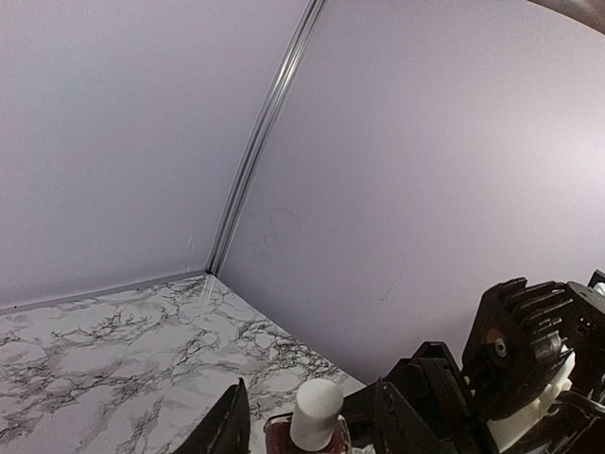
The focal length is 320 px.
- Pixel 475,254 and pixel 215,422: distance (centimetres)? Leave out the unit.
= 61.8
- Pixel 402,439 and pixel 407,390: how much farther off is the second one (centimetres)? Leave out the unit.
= 7.7
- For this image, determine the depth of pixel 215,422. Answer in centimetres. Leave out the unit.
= 6.9
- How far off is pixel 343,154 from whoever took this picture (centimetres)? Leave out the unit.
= 69.5
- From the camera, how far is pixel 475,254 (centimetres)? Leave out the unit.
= 57.4
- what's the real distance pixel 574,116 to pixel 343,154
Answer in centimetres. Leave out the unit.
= 51.2
